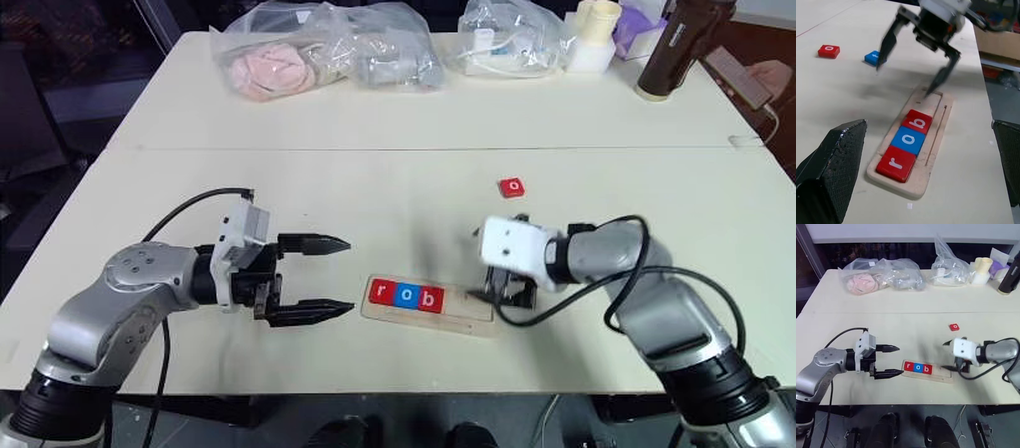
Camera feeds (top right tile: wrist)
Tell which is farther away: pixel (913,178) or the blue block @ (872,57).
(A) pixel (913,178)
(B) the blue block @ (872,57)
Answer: B
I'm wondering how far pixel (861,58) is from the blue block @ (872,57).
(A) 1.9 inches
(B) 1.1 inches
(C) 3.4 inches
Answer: B
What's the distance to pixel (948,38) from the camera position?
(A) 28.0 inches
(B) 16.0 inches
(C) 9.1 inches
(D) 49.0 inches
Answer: C
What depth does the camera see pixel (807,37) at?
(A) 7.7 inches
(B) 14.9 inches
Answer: B
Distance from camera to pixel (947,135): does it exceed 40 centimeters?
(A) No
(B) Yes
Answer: A
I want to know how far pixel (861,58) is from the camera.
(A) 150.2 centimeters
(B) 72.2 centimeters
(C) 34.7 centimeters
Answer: C
